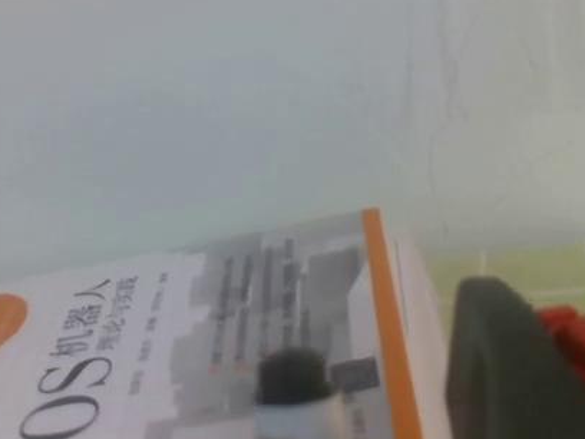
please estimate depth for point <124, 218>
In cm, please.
49.5 centimetres
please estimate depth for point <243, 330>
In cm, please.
32.1 centimetres
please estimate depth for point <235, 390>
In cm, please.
29.2 centimetres
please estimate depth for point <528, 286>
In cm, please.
43.0 centimetres
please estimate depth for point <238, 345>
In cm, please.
31.5 centimetres
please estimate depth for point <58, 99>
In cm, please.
46.2 centimetres
